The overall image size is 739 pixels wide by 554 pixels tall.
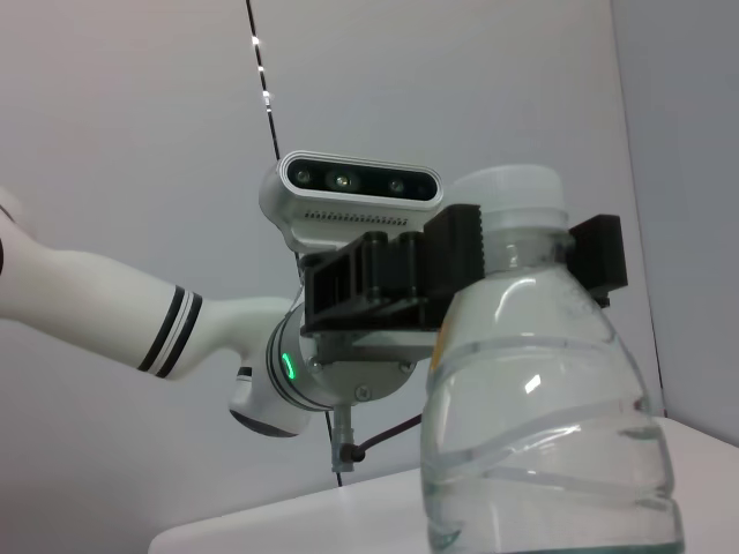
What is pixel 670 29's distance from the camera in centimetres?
70.2

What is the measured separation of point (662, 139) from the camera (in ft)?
2.46

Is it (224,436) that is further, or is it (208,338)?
(224,436)

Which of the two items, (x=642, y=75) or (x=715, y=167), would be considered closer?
(x=715, y=167)

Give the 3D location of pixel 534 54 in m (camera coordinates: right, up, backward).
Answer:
(0.175, 0.251, -0.789)

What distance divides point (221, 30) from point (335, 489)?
500 millimetres

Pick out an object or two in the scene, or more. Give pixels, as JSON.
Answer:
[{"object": "bottle", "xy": [543, 439]}]

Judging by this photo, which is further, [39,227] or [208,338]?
[39,227]

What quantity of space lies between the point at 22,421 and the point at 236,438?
21.0 cm

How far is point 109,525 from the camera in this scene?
0.73 m

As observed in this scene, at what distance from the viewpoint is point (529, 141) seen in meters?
0.80

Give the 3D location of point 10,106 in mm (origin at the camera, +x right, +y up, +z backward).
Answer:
(-351, 165, -677)

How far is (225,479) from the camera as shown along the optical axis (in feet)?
2.47

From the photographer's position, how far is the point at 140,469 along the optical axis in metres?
0.73

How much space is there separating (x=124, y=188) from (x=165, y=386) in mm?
207

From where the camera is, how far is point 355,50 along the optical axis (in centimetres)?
74.5

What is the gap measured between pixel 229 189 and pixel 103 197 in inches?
4.82

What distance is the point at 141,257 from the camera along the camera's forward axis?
71.6cm
